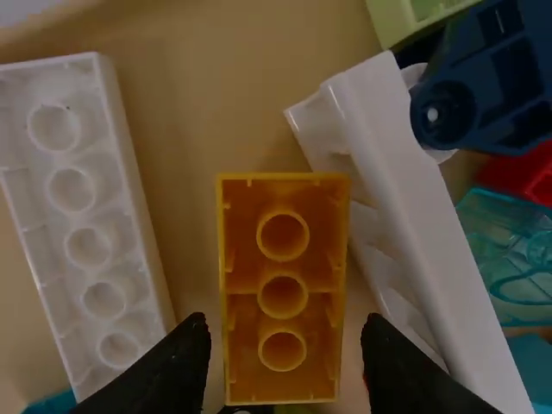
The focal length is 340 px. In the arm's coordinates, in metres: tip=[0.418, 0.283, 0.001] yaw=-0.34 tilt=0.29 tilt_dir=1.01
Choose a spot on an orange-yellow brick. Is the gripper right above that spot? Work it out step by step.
Orange-yellow brick: at (283, 297)
Where the gripper would land: (285, 332)
Error right in the picture: about 0.000 m
Error up in the picture: about 0.013 m
Picture right, in the arm's axes = (cos(yaw), sin(yaw)) = (cos(-0.34), sin(-0.34)) = (0.943, -0.333)
Picture up, in the arm's axes = (-sin(yaw), cos(yaw)) = (0.333, 0.943)
Move = error right * picture right + error up * picture up = 0.000 * (0.943, -0.333) + 0.013 * (0.333, 0.943) = (0.004, 0.012) m
Target = tip + move = (0.418, 0.283) + (0.004, 0.012) = (0.422, 0.295) m
Length of the move = sqrt(0.004^2 + 0.012^2) = 0.013 m
Lined up (within 0.02 m)? 0.013 < 0.02, so yes
